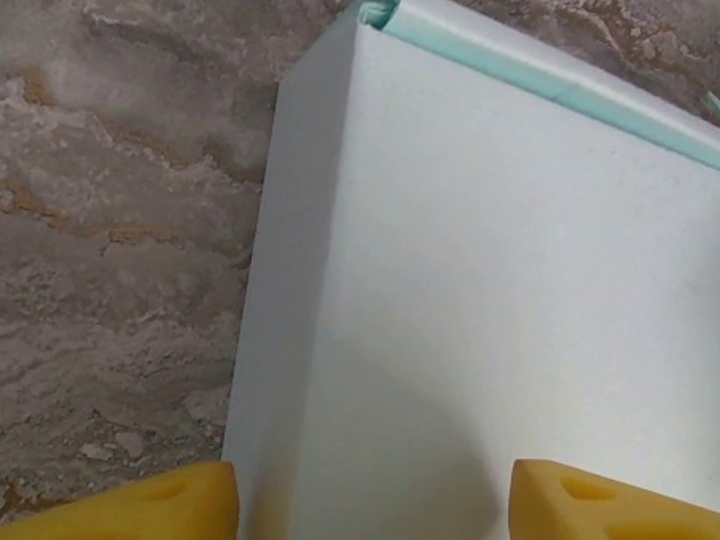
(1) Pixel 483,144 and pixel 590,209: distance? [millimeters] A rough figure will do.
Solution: 25 mm
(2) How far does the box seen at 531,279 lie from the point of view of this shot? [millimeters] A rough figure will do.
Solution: 102 mm
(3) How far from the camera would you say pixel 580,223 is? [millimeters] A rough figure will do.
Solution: 108 mm
